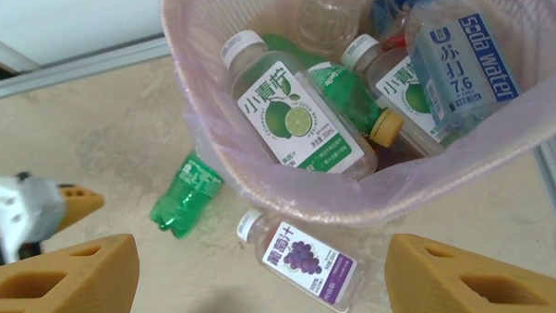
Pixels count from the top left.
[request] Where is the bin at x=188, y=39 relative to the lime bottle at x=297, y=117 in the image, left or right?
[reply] Left.
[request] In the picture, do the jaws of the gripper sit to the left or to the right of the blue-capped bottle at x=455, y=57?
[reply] Left.
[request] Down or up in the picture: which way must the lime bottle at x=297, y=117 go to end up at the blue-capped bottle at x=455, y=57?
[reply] Up.
